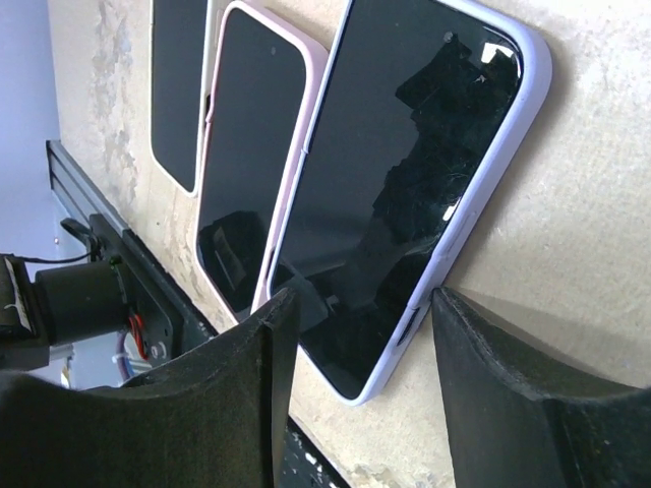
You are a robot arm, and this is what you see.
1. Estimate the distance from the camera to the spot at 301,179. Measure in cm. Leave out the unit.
18.2
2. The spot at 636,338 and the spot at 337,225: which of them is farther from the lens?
spot at 337,225
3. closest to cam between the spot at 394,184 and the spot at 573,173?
spot at 573,173
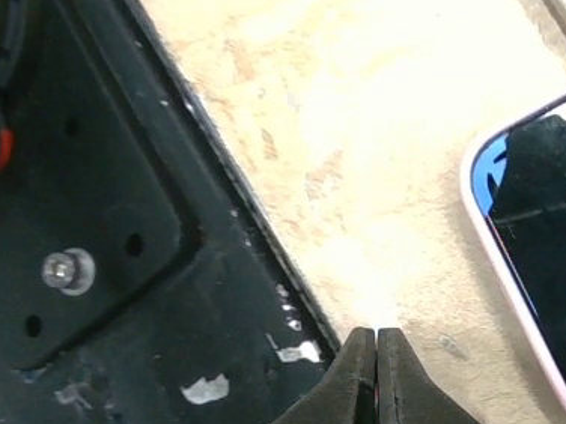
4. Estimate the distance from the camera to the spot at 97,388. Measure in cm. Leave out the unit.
18.7
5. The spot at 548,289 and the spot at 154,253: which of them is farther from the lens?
spot at 154,253
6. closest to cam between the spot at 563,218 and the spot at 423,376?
spot at 423,376
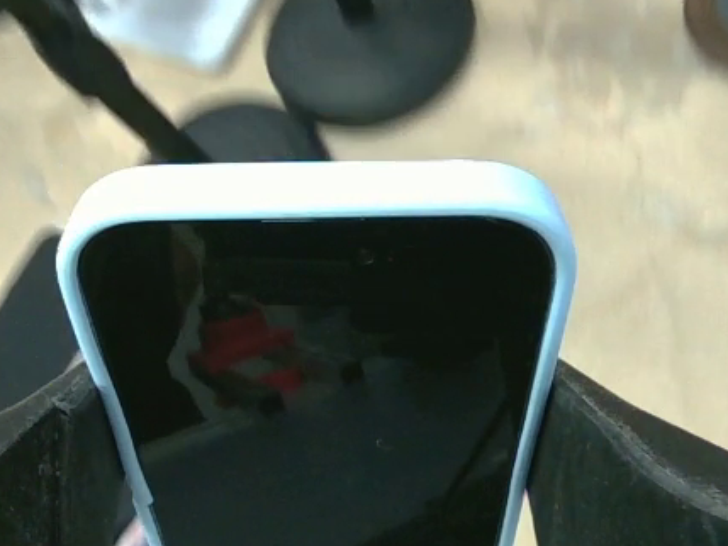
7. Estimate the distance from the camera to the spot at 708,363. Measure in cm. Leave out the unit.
30.0
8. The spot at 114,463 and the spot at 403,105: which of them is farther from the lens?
spot at 403,105
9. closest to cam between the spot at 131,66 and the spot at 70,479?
spot at 70,479
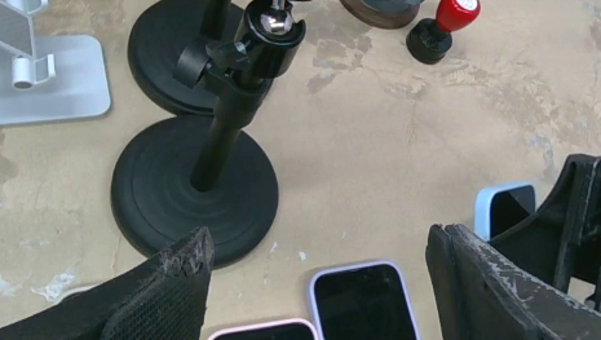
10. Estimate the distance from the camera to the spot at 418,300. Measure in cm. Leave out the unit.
41.9
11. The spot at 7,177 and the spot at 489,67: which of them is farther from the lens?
spot at 489,67
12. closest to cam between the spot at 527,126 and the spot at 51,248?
spot at 51,248
